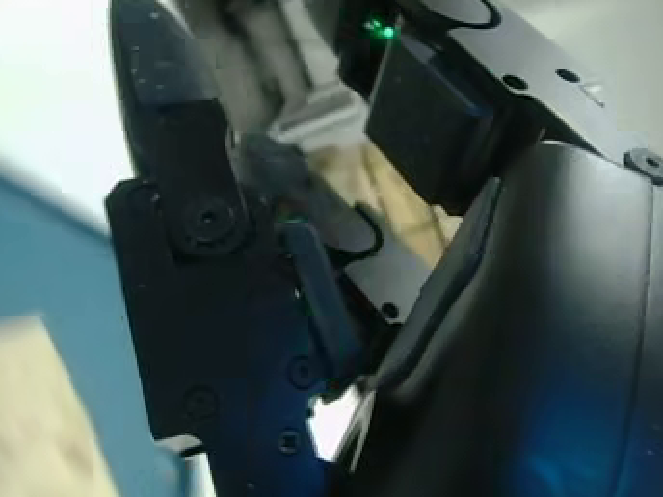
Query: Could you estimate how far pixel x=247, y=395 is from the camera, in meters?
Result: Looks like 0.073 m.
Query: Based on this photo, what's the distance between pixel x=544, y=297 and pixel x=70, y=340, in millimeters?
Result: Somewhere around 261 mm.
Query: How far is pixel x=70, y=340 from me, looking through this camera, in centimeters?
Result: Estimated at 27.3 cm.
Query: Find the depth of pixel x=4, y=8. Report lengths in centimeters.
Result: Its depth is about 32.8 cm.
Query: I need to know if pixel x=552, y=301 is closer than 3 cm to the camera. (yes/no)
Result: no
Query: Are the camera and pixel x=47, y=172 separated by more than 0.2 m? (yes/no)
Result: yes
